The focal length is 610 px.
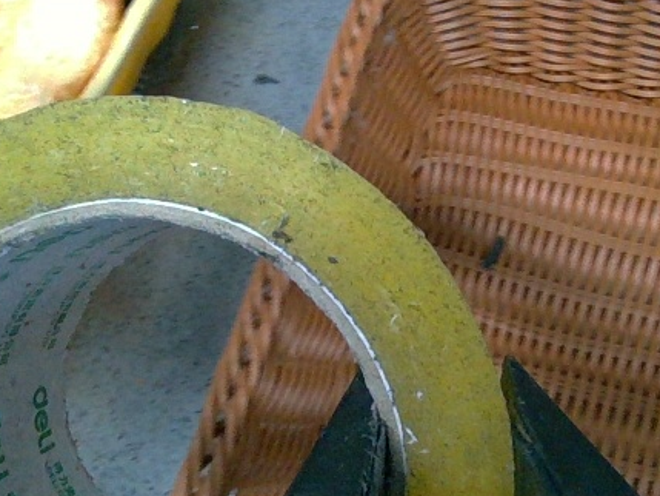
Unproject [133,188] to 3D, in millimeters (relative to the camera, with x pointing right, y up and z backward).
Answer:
(-26, 8, -82)

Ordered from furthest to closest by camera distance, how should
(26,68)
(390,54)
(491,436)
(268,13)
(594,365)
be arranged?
1. (268,13)
2. (26,68)
3. (390,54)
4. (594,365)
5. (491,436)

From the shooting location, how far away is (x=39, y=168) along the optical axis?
8.3 centimetres

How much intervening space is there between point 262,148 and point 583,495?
0.189 feet

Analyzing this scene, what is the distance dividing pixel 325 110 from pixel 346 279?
0.537 feet

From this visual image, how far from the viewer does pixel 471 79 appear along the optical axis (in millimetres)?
285

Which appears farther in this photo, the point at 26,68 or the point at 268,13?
the point at 268,13

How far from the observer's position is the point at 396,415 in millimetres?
81

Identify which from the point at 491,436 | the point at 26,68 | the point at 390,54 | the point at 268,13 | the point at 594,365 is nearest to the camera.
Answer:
the point at 491,436

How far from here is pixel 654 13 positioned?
0.24 m

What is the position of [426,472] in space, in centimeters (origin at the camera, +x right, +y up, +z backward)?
(1.3, -2.9, -8.0)

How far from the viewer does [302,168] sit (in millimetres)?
82

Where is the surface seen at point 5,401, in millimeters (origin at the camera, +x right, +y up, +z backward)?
(-58, -28, -114)

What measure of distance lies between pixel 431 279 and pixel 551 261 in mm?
184

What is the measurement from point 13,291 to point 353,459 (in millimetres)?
62

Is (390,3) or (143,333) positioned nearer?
(390,3)

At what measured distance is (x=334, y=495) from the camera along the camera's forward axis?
69mm

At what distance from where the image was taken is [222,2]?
1.127ft

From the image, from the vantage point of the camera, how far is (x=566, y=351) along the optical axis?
0.776 feet

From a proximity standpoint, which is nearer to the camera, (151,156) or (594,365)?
(151,156)

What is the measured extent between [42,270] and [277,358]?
0.397 feet

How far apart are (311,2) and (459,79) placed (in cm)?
10.1

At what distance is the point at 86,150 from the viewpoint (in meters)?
0.08
